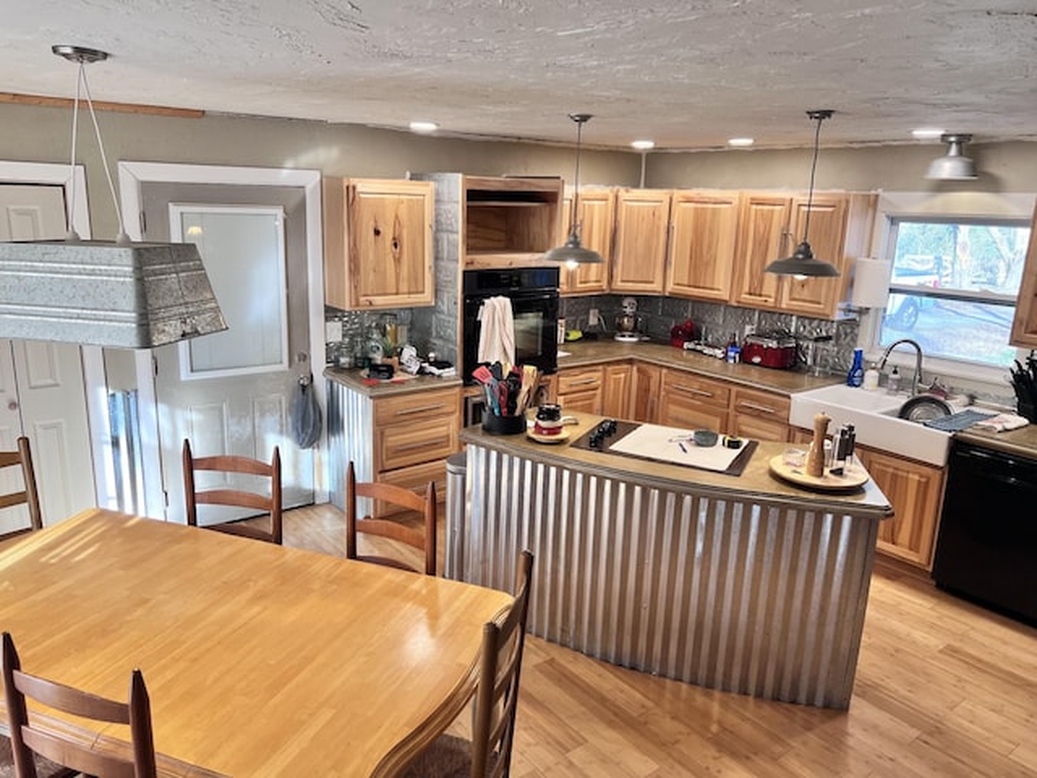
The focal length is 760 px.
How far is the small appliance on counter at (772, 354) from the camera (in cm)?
529.7
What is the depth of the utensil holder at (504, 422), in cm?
344.6
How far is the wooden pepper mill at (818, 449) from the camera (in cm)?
298.4
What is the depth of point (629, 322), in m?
6.37
